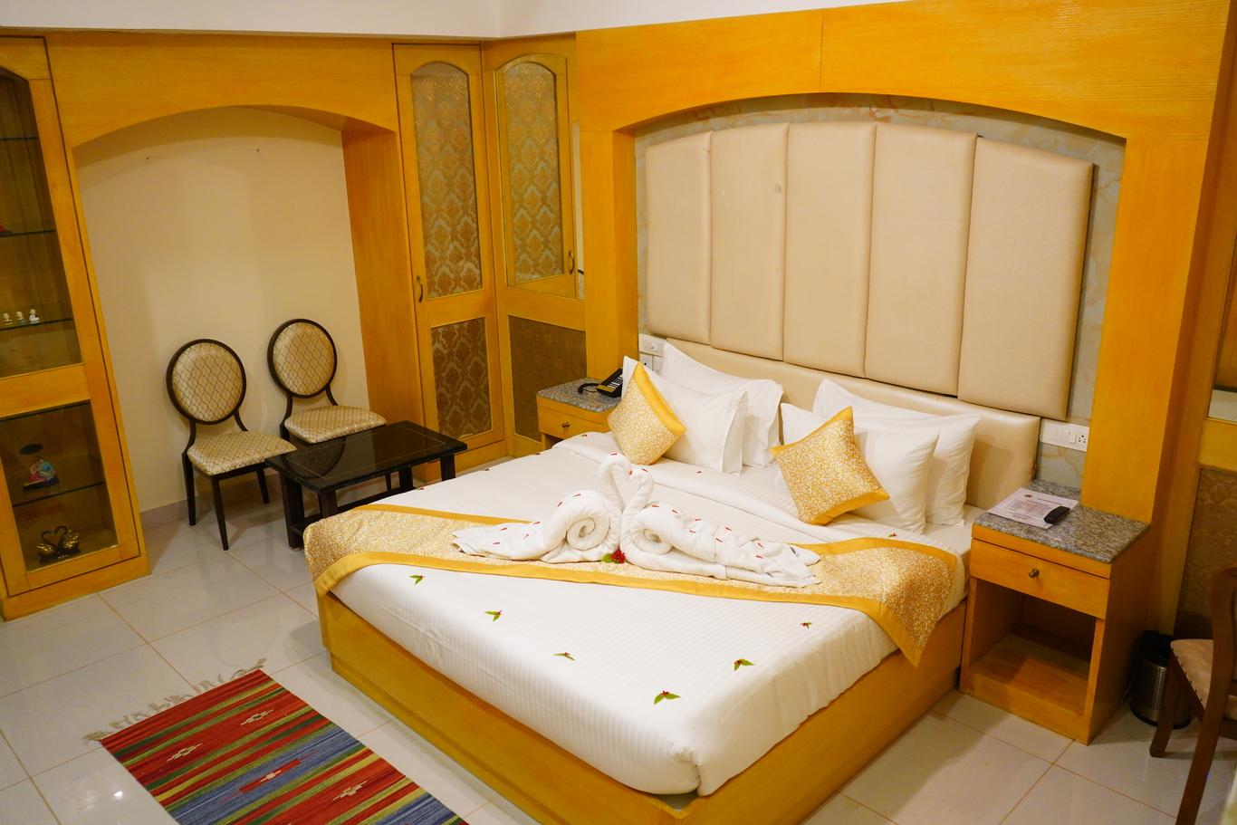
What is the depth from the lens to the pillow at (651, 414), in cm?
406.6
